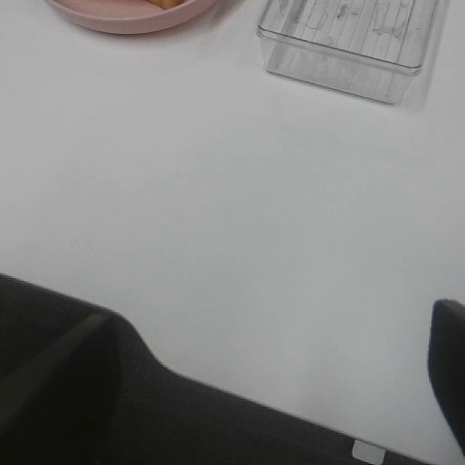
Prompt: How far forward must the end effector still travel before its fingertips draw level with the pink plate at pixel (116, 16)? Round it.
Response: 38 cm

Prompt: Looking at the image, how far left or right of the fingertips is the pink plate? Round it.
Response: 13 cm to the left

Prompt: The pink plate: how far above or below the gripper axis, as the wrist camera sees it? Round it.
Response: 8 cm up

